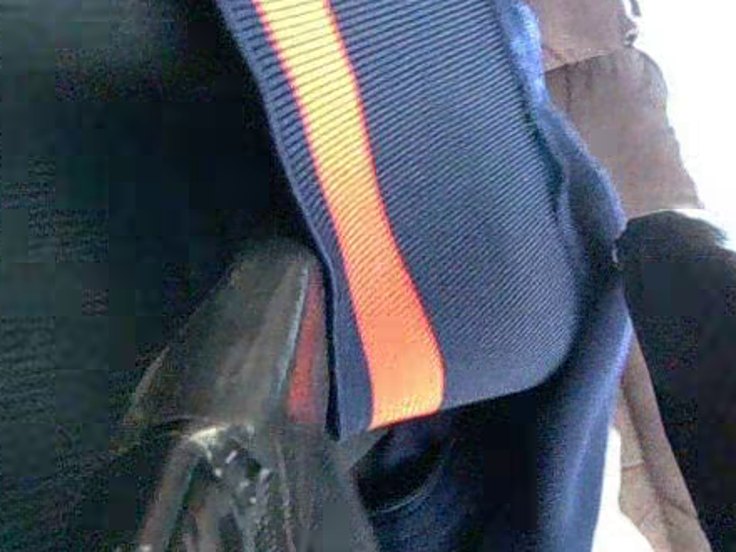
Work out how far the spot at (x=711, y=327) is from the camera's viewpoint.
Answer:
75 mm
nearer the camera? the spot at (x=668, y=194) or the spot at (x=74, y=231)
Answer:
the spot at (x=74, y=231)
Relative to the spot at (x=276, y=295), how far back does the spot at (x=475, y=20) sit?
Answer:
43 mm
Looking at this photo, what's the depth of the spot at (x=14, y=410)?
Answer:
85 mm
Let me check the distance from the spot at (x=475, y=20) to the spot at (x=276, y=295).
Answer:
71 mm
In the actual world, the spot at (x=711, y=327) is how far from the spot at (x=385, y=149)?
Answer:
53 mm
